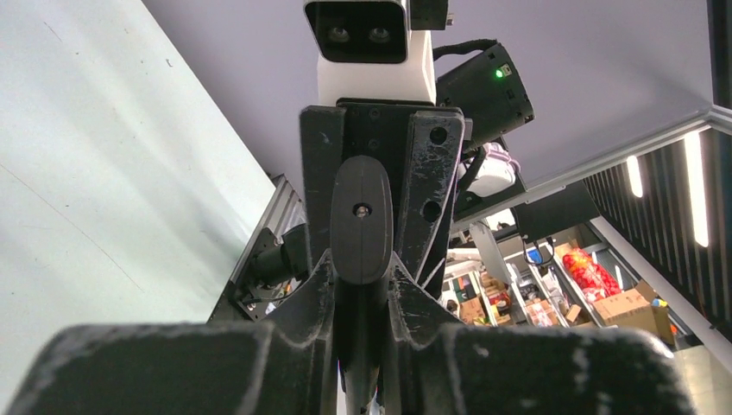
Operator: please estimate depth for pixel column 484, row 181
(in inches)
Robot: 17.4 in
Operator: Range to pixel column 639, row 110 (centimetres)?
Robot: 80.3 cm
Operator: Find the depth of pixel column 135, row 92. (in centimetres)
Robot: 55.4 cm
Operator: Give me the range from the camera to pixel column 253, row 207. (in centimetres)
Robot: 72.4 cm
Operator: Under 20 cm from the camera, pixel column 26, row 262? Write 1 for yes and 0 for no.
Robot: 0
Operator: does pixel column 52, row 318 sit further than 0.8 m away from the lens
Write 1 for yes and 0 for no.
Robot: 0
